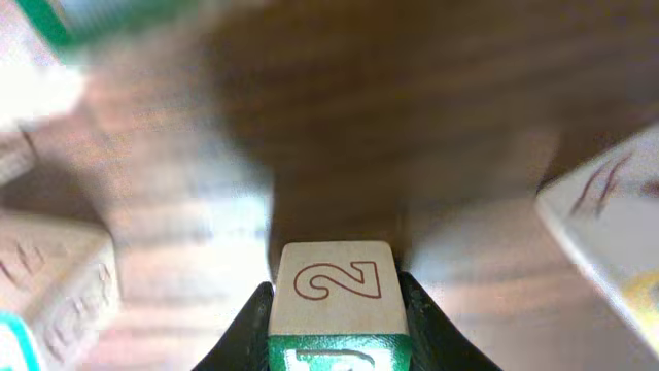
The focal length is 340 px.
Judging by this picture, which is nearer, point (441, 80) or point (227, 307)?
point (441, 80)

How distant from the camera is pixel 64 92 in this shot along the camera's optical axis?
7.6 centimetres

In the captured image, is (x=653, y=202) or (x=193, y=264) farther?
(x=193, y=264)

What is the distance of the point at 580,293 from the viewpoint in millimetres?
101

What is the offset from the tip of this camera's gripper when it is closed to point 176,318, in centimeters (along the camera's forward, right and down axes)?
(1.8, -5.1, 1.1)

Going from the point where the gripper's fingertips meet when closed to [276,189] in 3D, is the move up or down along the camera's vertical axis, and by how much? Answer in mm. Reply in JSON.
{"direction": "up", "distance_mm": 34}

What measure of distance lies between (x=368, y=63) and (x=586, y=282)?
93 millimetres

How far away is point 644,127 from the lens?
0.249 feet

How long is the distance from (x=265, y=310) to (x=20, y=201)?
7.6cm

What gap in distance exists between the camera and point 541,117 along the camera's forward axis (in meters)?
0.08

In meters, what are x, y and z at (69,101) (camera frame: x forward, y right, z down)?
(0.078, -0.060, -0.019)

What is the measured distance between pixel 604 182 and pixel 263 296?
83 mm

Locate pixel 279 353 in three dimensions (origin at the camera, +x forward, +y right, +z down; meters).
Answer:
(0.071, -0.010, 0.036)

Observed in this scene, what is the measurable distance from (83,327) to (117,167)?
0.04m

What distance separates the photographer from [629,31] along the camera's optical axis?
0.219ft

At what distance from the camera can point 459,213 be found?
89mm

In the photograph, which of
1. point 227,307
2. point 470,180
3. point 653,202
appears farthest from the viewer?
point 227,307

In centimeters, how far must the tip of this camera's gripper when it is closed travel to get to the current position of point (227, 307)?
3.6

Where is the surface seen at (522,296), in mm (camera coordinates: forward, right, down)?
(103, 61, 35)

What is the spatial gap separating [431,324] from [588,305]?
72 millimetres

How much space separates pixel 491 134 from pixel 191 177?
0.246ft

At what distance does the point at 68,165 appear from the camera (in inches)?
3.38

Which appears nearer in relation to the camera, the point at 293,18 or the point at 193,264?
the point at 293,18

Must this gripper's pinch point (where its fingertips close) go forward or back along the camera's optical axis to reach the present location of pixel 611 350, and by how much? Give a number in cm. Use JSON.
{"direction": "forward", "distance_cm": 1.9}

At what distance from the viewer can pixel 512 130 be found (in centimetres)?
7.7

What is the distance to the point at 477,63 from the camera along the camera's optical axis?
0.07m

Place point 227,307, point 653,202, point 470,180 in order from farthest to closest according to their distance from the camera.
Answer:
1. point 227,307
2. point 470,180
3. point 653,202
